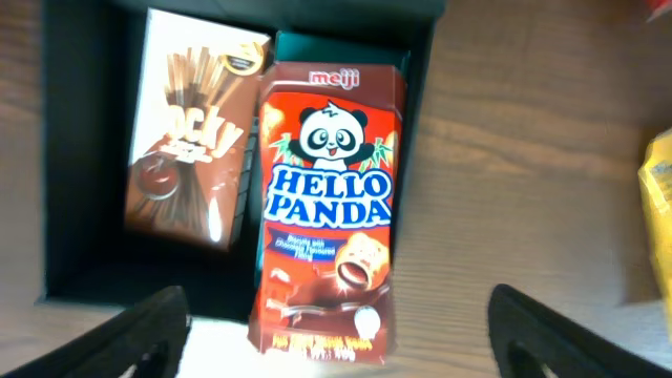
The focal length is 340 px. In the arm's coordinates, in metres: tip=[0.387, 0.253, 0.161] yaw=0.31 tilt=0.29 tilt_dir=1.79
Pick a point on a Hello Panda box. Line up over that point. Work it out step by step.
Hello Panda box: at (331, 200)
Going straight down, the gripper lands at: (329, 230)
Error right in the image ≈ 0.002 m
Error up in the image ≈ 0.016 m
Image right, in the arm's axes = (cos(yaw), sin(yaw)) = (cos(0.31), sin(0.31)) = (0.952, 0.305)
Image up, in the arm's axes = (-sin(yaw), cos(yaw)) = (-0.305, 0.952)
Move = error right × image right + error up × image up = 0.002 × (0.952, 0.305) + 0.016 × (-0.305, 0.952) = (-0.003, 0.016) m
New position = tip + move = (0.387, 0.253) + (-0.003, 0.016) = (0.384, 0.269) m
Distance to move = √((-0.003)² + 0.016²) = 0.016 m
Lined up already (within 0.02 m)? 0.016 < 0.02, so yes
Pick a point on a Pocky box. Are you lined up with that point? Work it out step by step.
Pocky box: at (189, 137)
Going straight down, the gripper lands at: (329, 230)
Error right in the image ≈ -0.089 m
Error up in the image ≈ 0.049 m
Image right, in the arm's axes = (cos(yaw), sin(yaw)) = (cos(0.31), sin(0.31)) = (0.952, 0.305)
Image up, in the arm's axes = (-sin(yaw), cos(yaw)) = (-0.305, 0.952)
Move = error right × image right + error up × image up = -0.089 × (0.952, 0.305) + 0.049 × (-0.305, 0.952) = (-0.100, 0.020) m
New position = tip + move = (0.387, 0.253) + (-0.100, 0.020) = (0.287, 0.273) m
Distance to move = √((-0.100)² + 0.020²) = 0.102 m
Lined up (within 0.02 m)? 0.102 ≥ 0.02, so no
